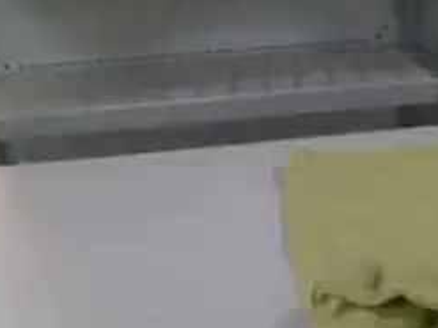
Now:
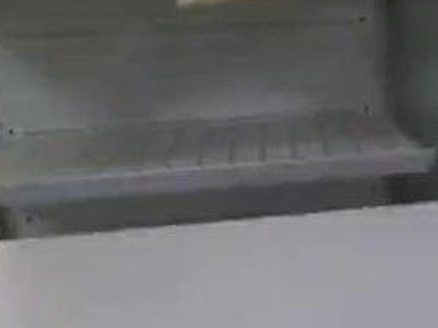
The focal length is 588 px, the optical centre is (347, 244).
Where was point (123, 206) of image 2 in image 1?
[125, 143]
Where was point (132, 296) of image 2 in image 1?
[91, 229]
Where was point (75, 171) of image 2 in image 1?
[68, 104]
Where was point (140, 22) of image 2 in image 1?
out of view
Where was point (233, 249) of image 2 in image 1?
[210, 178]
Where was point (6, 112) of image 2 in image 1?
out of view
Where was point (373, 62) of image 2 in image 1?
out of view
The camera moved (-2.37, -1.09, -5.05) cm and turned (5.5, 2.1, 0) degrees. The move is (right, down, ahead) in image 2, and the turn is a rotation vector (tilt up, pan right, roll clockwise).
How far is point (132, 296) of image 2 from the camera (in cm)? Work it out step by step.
Match in image 1: (91, 229)
Lens distortion: small
Without the rotation = (91, 229) rotated by (-5.5, -2.1, 0) degrees = (64, 286)
Disparity in x = 64 - 132 = -68 px
Pixels from centre = 64 - 347 = -283 px
Depth = (focal length * move right - pixels from centre * move ahead) / disparity = (588 * (-2.37) - (-283) * (-5.05)) / (-68) = (-1393.56 - 1429.15) / (-68) = -2822.71 / (-68) = 41.5 cm
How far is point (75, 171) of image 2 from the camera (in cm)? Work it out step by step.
Match in image 1: (68, 104)
Lens distortion: small
Without the rotation = (68, 104) rotated by (-5.5, -2.1, 0) degrees = (46, 161)
Disparity in x = 46 - 75 = -29 px
Pixels from centre = 46 - 347 = -301 px
Depth = (focal length * move right - pixels from centre * move ahead) / disparity = (588 * (-2.37) - (-301) * (-5.05)) / (-29) = (-1393.56 - 1520.05) / (-29) = -2913.61 / (-29) = 100.5 cm
